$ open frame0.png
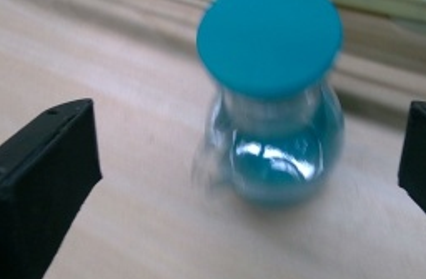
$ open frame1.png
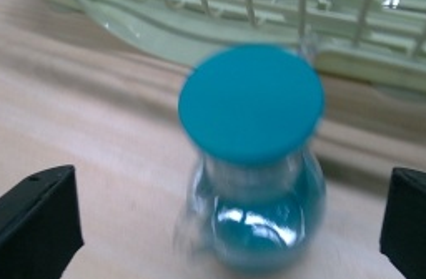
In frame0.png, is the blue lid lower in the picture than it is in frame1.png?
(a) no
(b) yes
(a)

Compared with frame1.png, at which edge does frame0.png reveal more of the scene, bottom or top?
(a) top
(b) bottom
(b)

